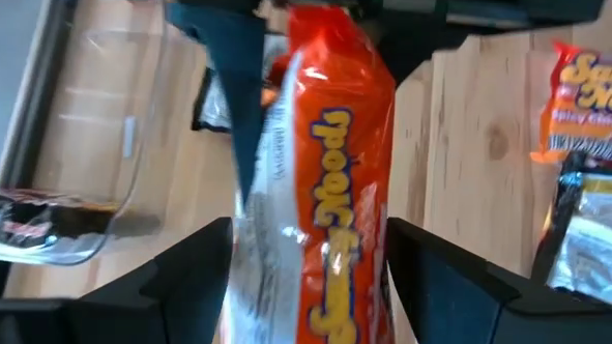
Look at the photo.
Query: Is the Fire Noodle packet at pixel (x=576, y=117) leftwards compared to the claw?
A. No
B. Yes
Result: A
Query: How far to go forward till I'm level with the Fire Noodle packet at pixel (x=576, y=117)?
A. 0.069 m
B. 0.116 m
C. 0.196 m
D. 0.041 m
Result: C
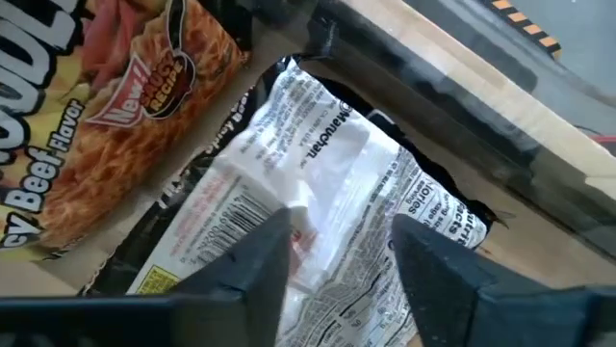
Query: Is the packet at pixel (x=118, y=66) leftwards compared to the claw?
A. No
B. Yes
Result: B
